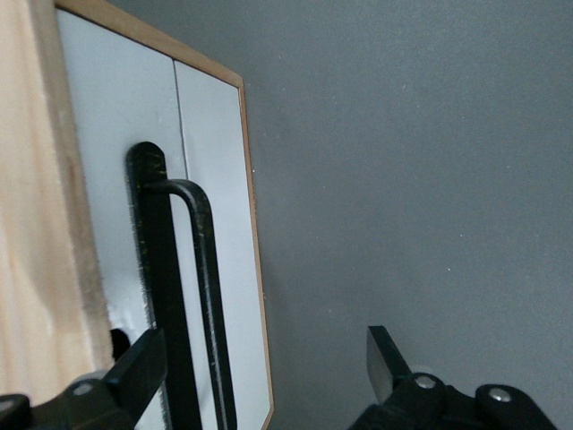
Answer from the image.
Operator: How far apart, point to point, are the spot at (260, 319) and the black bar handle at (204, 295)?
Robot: Estimated: 17.4cm.
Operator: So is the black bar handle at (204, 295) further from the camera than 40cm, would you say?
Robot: no
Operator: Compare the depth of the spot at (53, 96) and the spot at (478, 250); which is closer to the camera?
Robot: The spot at (53, 96) is the nearer one.
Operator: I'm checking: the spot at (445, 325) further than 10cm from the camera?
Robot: yes
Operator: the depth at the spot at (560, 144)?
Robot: It's roughly 27.2cm from the lens.
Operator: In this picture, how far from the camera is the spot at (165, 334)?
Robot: 19.4cm from the camera.
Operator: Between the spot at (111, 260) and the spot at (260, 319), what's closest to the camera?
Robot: The spot at (111, 260) is in front.
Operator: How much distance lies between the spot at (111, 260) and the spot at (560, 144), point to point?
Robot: Roughly 32.6cm.
